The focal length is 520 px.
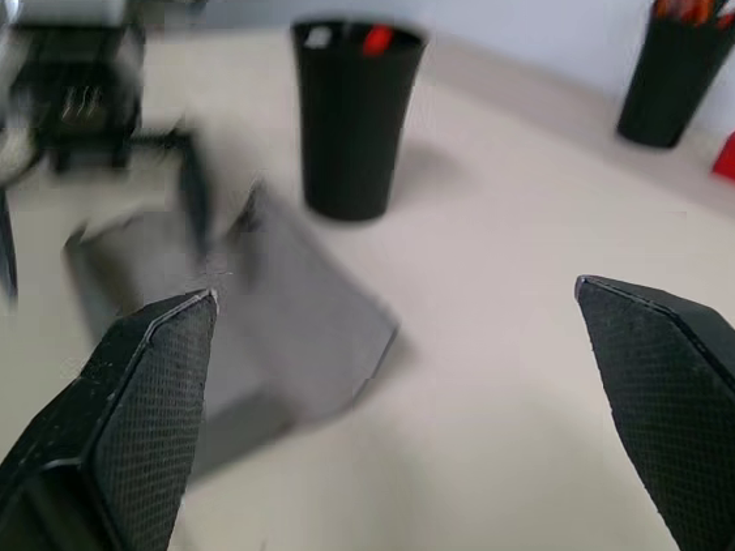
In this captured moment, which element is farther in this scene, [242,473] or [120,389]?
[242,473]

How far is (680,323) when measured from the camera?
74 millimetres

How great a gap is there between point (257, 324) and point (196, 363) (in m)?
0.173

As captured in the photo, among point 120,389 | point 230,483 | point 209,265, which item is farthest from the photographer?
point 209,265

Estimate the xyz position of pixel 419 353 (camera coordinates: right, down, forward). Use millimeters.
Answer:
(25, 38, 252)

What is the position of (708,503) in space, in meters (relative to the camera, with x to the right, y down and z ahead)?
(0.043, 0.029, 0.066)

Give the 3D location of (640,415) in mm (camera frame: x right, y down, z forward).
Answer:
(42, 22, 81)

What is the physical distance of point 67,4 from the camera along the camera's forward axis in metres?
0.200

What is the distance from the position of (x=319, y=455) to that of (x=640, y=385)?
14.9 centimetres

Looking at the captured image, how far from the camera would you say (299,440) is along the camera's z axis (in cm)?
21.0

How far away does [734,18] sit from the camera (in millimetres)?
460

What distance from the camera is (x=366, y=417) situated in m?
0.222

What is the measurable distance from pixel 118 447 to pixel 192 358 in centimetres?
2.6

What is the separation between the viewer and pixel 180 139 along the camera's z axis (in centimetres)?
26.8

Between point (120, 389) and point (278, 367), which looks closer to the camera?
point (120, 389)

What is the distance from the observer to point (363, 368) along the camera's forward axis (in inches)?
9.48

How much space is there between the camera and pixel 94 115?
0.786 ft

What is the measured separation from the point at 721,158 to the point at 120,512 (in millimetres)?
577

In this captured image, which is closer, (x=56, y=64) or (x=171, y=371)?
(x=171, y=371)

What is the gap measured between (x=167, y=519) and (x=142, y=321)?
28 mm

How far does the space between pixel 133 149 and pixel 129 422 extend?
0.240 meters

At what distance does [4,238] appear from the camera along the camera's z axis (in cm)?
20.8

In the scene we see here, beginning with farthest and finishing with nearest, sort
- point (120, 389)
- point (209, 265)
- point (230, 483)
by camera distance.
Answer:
point (209, 265)
point (230, 483)
point (120, 389)
